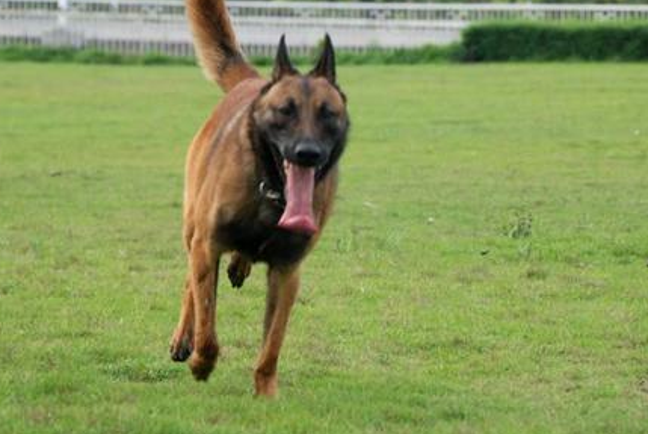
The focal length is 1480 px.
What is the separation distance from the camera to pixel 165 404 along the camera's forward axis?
255 inches

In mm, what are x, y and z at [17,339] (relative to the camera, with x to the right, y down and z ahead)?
(-1631, 651, 7978)

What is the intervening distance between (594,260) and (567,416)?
4.43m

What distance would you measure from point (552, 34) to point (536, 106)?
39.9ft

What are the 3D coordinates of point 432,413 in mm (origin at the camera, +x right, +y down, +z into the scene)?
(462, 835, 6295)

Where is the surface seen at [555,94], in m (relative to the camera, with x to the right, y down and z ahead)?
(4.08, -2.16, 26.06)

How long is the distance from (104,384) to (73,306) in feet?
7.04

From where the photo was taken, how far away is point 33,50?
38.9 metres

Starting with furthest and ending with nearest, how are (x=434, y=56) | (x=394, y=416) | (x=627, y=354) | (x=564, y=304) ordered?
(x=434, y=56)
(x=564, y=304)
(x=627, y=354)
(x=394, y=416)

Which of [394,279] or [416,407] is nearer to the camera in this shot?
[416,407]

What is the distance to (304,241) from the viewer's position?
687cm

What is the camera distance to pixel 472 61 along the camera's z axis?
36486mm

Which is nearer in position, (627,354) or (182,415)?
(182,415)

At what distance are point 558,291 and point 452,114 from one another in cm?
1390

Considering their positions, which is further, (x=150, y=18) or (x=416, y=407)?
(x=150, y=18)

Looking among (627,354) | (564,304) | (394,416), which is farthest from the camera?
(564,304)

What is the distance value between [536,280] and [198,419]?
13.5ft

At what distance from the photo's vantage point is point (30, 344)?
785 centimetres

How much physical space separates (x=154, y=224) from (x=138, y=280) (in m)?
2.81

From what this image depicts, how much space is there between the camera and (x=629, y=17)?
1504 inches

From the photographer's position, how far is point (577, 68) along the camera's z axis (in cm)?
3247

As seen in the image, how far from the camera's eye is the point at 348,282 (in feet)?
32.3

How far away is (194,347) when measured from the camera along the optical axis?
7.10 metres
